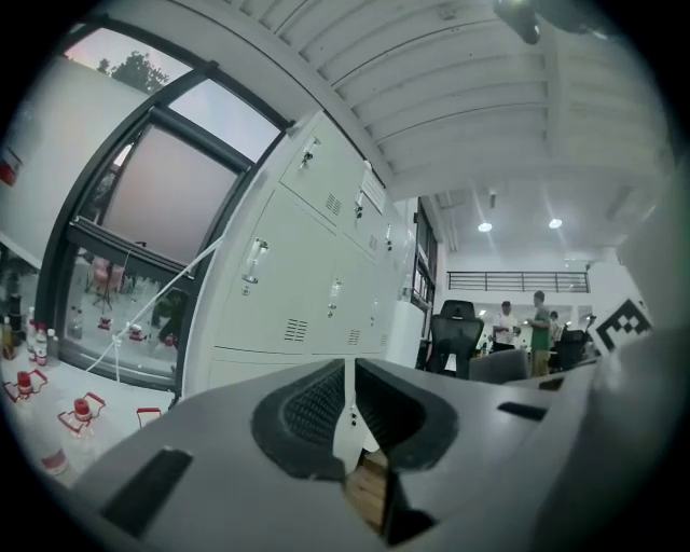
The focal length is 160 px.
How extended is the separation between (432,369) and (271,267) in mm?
1761

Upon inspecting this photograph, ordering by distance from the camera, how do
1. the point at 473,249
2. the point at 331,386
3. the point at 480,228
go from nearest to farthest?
the point at 331,386, the point at 480,228, the point at 473,249

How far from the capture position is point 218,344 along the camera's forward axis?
0.953 feet

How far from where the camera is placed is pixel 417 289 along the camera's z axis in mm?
3860

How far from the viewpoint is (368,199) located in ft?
2.463

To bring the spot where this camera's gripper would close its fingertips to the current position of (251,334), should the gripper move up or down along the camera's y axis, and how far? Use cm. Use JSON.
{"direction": "down", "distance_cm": 8.9}

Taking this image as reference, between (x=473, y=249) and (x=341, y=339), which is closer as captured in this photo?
(x=341, y=339)

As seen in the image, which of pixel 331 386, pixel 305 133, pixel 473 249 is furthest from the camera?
pixel 473 249

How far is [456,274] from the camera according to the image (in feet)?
18.609

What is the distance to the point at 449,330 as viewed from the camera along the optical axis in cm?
140.2

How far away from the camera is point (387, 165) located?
5.632 ft

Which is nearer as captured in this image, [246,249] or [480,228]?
[246,249]

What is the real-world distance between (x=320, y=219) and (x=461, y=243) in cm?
701.6

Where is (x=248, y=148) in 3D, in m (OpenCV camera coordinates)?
(-0.738, -0.972, 0.926)

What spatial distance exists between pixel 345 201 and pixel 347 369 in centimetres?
69.4

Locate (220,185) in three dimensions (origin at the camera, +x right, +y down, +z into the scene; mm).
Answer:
(-860, -623, 862)

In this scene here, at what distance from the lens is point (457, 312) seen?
138.8 cm

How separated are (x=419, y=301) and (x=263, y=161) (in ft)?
9.378

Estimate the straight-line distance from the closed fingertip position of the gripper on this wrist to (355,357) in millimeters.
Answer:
631

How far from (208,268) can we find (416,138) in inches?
84.05

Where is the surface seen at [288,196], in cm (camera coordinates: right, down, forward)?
(-16.8, -23.3, 42.9)

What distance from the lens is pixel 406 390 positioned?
6.2 cm

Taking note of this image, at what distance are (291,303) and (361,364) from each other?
384mm

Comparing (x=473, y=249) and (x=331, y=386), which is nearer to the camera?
(x=331, y=386)

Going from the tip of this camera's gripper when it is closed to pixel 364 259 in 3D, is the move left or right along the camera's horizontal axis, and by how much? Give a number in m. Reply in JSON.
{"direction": "right", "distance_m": 0.075}

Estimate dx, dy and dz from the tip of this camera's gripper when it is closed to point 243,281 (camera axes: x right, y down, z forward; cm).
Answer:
(-24.9, -4.2, 23.2)

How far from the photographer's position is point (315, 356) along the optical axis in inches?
19.77
